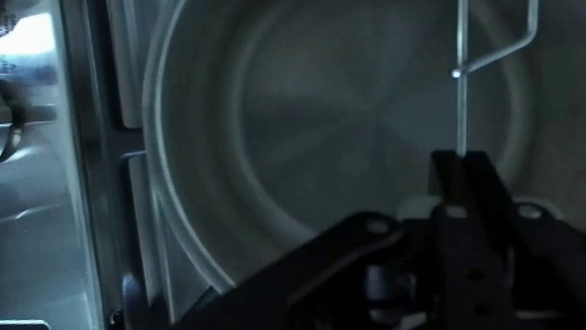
In this photo, of pixel (183, 145) and pixel (283, 135), the more distant one is pixel (283, 135).
In this photo, of pixel (567, 142) and pixel (94, 92), the more distant one is pixel (94, 92).
In this photo, of pixel (504, 307) and pixel (273, 0), the more distant one is pixel (273, 0).
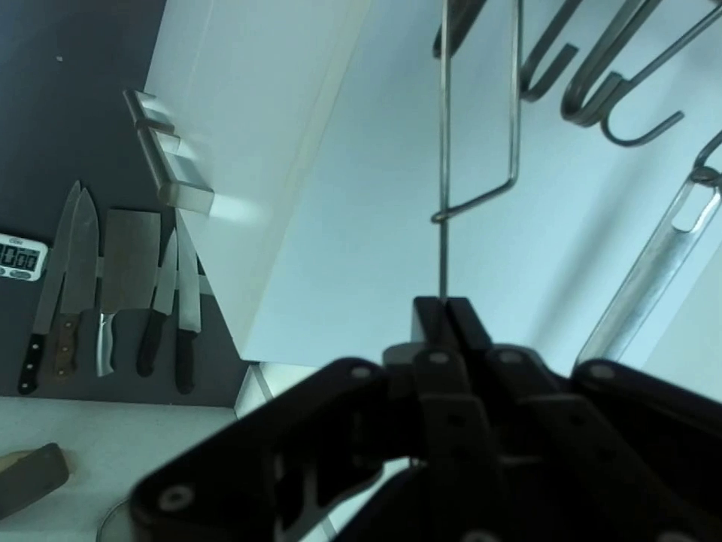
In this photo, of the metal utensil handle near (650, 278) and pixel (68, 263), the more distant one is pixel (68, 263).
In this photo, of pixel (139, 302) and pixel (599, 496), the more distant one is pixel (139, 302).
In this photo, of pixel (66, 215) and pixel (131, 354), the more distant one is pixel (131, 354).
